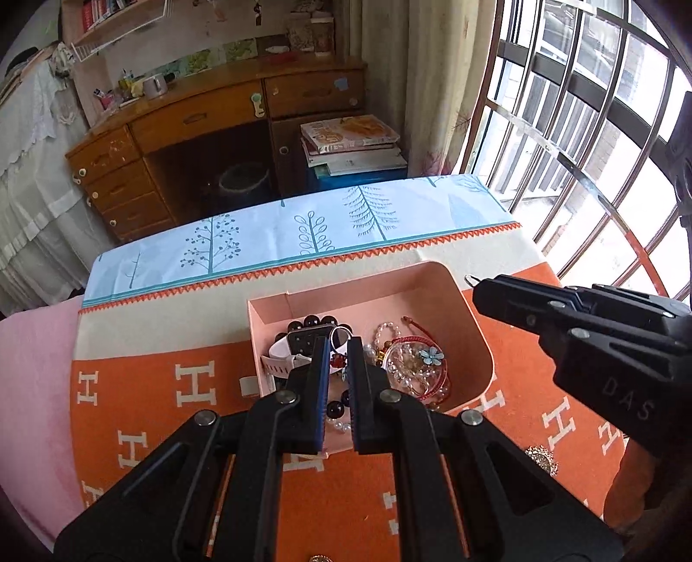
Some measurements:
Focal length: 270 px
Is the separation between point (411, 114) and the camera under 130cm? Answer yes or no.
yes
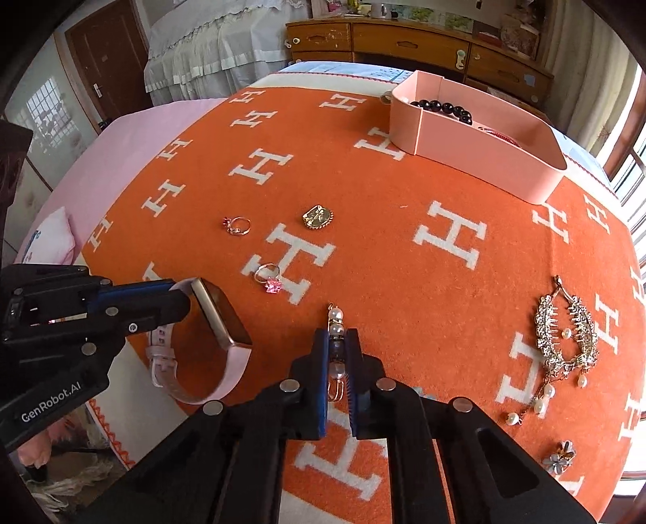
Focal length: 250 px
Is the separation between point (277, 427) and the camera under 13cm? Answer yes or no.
yes
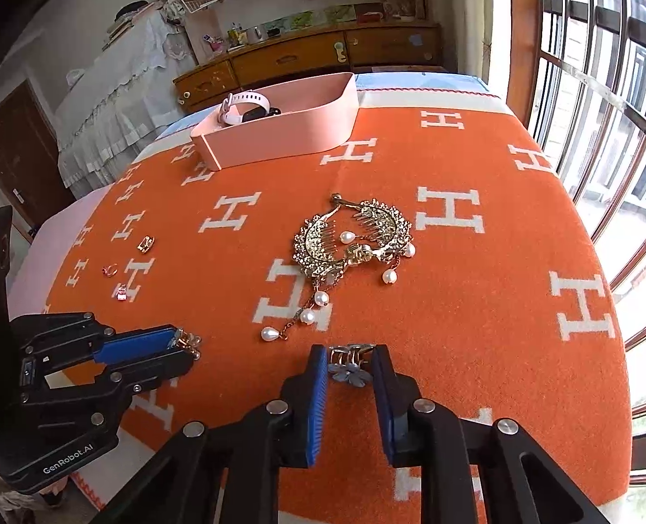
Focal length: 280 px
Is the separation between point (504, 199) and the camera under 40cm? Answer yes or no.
yes
